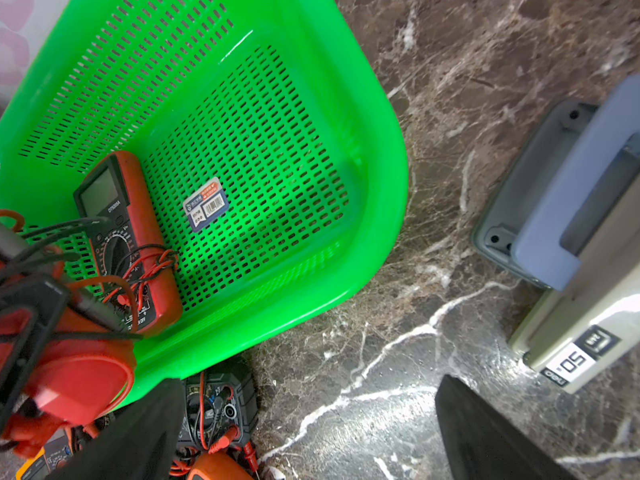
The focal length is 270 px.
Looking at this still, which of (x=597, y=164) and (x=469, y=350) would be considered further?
(x=469, y=350)

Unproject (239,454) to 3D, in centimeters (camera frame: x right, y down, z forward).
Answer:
(-8.8, 21.7, 28.8)

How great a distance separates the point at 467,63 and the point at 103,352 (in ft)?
0.98

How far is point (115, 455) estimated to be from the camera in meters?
0.06

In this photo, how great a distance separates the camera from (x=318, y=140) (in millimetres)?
232

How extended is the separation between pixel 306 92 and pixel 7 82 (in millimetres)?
428

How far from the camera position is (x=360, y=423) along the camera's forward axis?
0.24 m

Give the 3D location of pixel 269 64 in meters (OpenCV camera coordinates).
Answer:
(-0.047, -0.150, 0.244)

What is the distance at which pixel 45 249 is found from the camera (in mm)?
145

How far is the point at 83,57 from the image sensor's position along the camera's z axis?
0.21 m

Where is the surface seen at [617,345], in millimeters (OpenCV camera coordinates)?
(154, 51, 146)

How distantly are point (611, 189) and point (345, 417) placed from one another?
9.62 inches

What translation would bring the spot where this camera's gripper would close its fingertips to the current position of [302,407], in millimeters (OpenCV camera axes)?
(-13, 99, 163)

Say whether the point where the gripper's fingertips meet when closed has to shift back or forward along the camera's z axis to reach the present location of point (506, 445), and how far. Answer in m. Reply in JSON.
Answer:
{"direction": "back", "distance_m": 0.028}

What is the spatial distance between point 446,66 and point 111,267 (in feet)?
1.16

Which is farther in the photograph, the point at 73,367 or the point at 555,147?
the point at 555,147

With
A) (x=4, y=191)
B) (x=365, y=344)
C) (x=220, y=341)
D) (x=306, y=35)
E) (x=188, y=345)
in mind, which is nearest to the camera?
(x=306, y=35)

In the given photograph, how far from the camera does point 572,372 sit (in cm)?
15.9

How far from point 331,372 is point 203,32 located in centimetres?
30.3

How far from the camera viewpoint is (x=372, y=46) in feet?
0.72

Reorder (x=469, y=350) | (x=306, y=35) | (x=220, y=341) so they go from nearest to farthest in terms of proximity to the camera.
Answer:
(x=306, y=35), (x=220, y=341), (x=469, y=350)

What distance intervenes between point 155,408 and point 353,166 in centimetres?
19.3

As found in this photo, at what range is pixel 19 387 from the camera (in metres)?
0.12

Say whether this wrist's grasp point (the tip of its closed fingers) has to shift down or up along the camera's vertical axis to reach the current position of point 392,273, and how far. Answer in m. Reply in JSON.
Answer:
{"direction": "up", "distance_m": 0.025}

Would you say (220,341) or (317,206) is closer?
(220,341)

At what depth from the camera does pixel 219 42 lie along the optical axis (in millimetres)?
243

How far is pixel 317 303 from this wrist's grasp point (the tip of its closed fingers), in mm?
49
